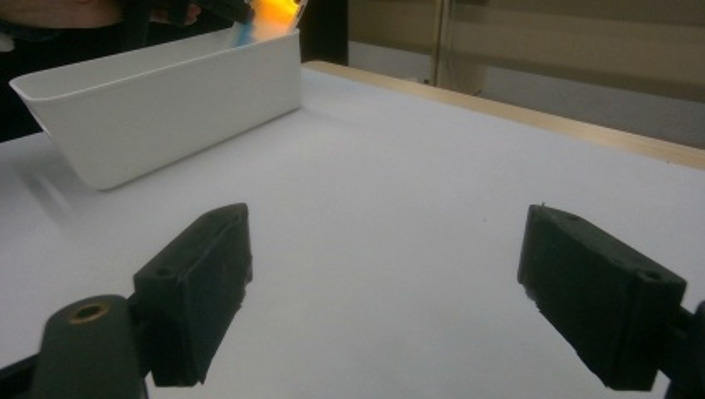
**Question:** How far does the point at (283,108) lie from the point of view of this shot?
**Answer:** 17.4 inches

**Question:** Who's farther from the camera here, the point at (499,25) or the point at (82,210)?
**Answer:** the point at (499,25)

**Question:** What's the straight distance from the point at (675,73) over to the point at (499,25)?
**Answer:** 24.4 inches

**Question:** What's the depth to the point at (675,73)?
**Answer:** 46.9 inches

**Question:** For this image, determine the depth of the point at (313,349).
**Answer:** 8.1 inches

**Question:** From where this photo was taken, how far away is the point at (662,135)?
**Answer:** 63.9 inches

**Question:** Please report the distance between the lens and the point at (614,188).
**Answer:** 12.2 inches

